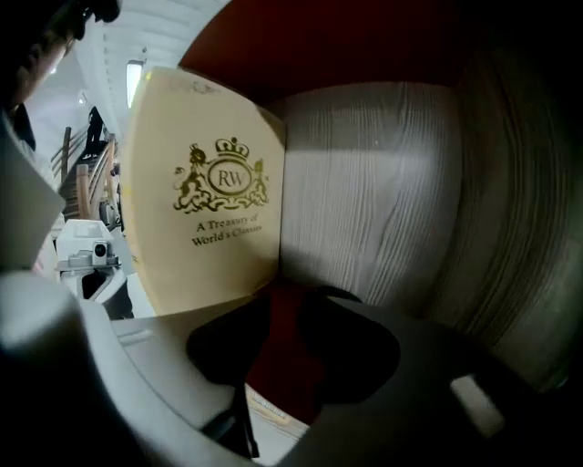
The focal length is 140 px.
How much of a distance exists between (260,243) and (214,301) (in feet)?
0.270

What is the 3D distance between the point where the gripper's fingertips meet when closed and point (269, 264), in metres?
0.080

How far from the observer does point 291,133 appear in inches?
6.17

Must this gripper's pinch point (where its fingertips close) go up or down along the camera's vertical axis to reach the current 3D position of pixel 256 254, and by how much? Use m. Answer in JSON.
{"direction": "up", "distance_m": 0.022}

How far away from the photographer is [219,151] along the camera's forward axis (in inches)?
3.86

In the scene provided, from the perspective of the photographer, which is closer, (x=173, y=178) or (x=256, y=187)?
(x=173, y=178)

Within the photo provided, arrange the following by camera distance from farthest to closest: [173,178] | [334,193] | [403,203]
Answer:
[334,193] → [403,203] → [173,178]

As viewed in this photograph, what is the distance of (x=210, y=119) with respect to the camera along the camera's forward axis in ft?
0.273

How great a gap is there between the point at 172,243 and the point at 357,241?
172 millimetres

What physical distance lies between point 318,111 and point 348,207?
119 mm

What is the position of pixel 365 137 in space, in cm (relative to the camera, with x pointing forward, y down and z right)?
(11.6, -9.3, 7.6)

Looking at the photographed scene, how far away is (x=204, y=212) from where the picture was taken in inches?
3.98

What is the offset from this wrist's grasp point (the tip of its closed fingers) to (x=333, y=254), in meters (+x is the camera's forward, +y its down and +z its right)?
(0.054, -0.022, 0.058)

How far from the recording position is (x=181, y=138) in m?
0.072

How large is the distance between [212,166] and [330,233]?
0.137m

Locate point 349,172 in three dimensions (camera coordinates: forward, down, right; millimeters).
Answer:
(134, -59, 61)

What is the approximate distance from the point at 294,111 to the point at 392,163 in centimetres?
13.4

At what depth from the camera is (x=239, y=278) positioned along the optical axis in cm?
14.3

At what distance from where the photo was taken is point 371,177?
0.403ft

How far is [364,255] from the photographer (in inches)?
5.53

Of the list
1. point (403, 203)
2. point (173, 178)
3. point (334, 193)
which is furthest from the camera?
point (334, 193)

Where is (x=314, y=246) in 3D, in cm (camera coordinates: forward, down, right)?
(17.2, 2.3, 2.9)

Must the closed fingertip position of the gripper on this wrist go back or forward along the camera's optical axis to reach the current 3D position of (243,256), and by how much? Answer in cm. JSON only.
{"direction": "forward", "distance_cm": 3.7}

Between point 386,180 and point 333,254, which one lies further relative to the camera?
point 333,254

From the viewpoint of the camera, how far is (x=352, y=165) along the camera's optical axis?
13.0cm

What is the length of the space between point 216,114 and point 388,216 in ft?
0.595

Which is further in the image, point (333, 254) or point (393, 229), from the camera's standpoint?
point (333, 254)
